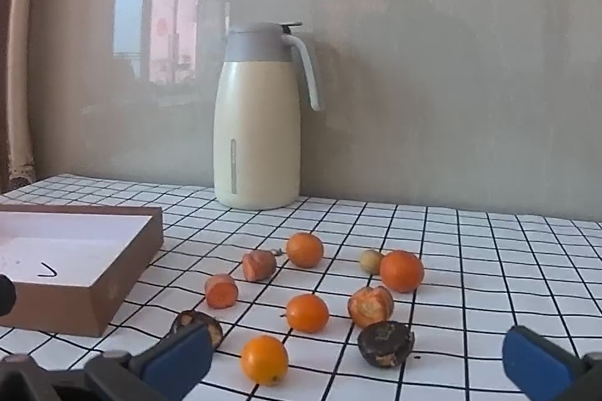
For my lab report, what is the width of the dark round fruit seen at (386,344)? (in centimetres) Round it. It measures about 4 cm.
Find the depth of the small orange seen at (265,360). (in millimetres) Its depth is about 285 mm.
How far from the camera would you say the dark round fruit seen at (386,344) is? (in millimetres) Estimated at 313 mm.
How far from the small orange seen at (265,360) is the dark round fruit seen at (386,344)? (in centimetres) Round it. Approximately 9 cm.
